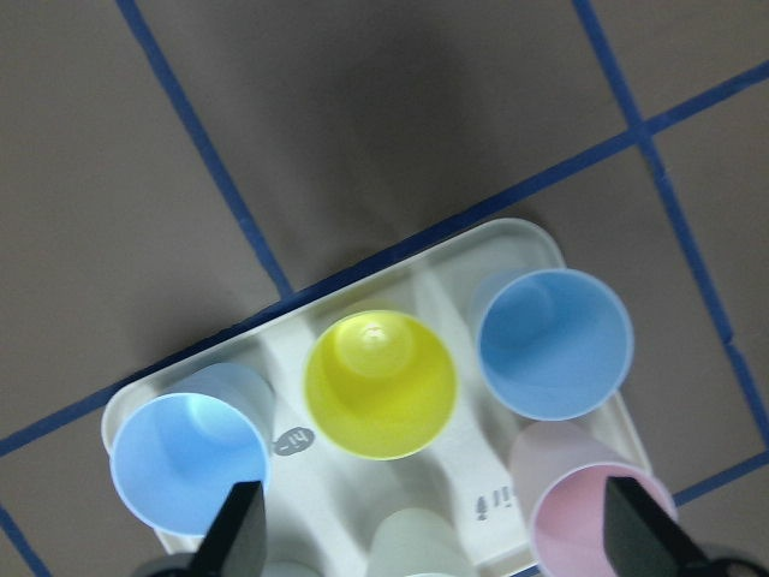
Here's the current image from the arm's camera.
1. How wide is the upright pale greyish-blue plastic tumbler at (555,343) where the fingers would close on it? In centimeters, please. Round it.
9 centimeters, roughly.
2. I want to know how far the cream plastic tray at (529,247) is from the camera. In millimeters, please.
Roughly 341 millimeters from the viewpoint.
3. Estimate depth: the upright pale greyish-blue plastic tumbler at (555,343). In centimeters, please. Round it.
Estimated at 32 centimeters.
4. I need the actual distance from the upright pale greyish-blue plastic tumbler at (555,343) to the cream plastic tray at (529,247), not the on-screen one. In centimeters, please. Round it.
6 centimeters
